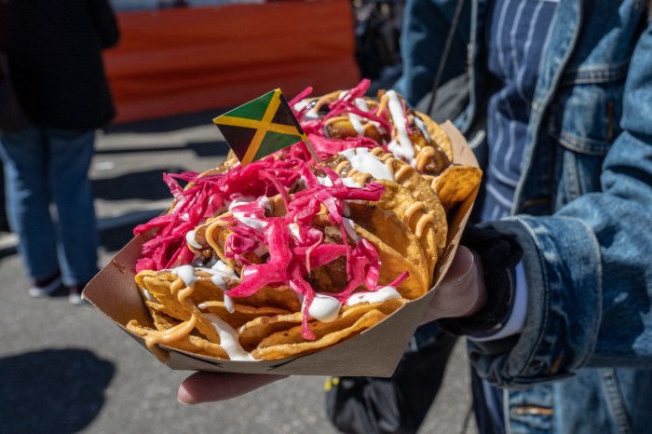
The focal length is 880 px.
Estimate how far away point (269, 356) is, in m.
0.38
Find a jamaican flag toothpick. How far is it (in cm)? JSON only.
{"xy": [262, 128], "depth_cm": 42.3}
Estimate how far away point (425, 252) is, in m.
0.41
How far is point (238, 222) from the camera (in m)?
0.40
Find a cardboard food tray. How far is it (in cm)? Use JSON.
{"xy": [320, 362], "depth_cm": 38.2}
